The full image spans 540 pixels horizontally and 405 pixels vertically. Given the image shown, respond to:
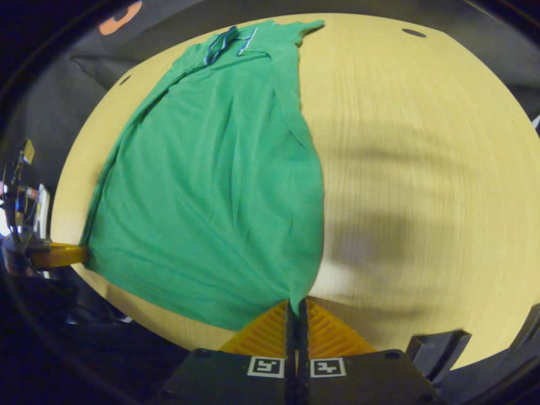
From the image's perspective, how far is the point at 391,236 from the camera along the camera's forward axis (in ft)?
0.406

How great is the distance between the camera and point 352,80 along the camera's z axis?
0.172 meters

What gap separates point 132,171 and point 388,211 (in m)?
0.279

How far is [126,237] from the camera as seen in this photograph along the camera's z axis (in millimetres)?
186

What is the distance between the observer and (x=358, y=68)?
0.578ft

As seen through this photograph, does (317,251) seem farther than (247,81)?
No

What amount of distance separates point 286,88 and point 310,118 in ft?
0.186

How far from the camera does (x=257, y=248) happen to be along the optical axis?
0.486 ft

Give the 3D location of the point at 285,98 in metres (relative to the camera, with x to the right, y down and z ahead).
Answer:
(0.011, -0.117, 0.181)

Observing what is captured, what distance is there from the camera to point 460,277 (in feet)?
0.314

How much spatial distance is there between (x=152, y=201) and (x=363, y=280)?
0.681 ft

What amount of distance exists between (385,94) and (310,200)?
148 millimetres

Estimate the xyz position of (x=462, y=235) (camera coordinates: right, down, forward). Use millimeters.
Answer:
(145, 26, 104)

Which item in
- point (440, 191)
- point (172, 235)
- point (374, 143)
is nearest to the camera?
point (440, 191)

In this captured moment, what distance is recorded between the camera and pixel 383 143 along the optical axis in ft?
0.472

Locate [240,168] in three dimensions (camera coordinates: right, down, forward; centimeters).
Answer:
(-2.5, -3.2, 17.2)

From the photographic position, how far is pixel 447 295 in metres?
0.095

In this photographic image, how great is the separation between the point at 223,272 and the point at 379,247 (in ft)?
0.392

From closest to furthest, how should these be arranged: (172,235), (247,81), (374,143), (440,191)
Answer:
(440,191) < (374,143) < (172,235) < (247,81)

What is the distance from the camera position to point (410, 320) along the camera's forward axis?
0.329ft

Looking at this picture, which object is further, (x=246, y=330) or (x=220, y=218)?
(x=220, y=218)

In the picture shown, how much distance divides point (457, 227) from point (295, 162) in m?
0.143

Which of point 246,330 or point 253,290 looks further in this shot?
point 253,290
